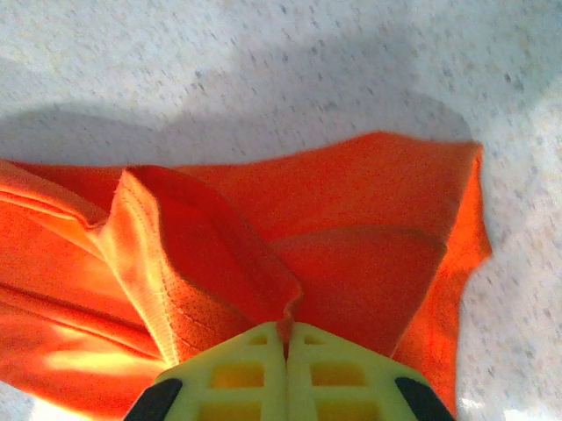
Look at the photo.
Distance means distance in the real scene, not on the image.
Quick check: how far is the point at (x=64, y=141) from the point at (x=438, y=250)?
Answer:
0.338 m
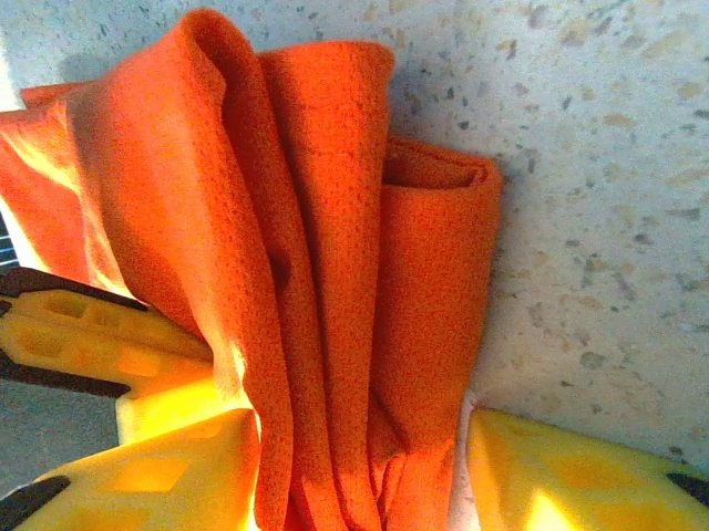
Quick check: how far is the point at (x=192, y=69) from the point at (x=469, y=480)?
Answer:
0.099 m
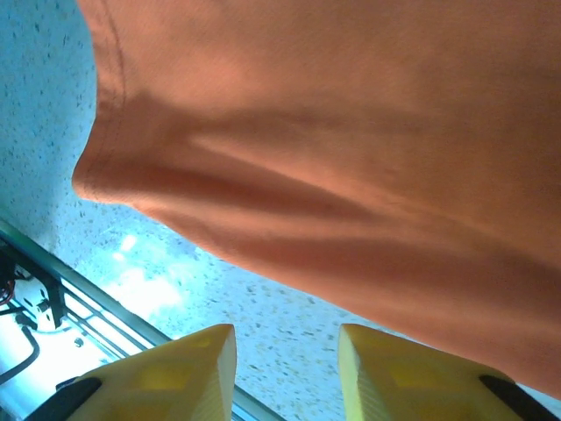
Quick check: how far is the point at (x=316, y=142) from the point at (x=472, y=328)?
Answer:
0.088 m
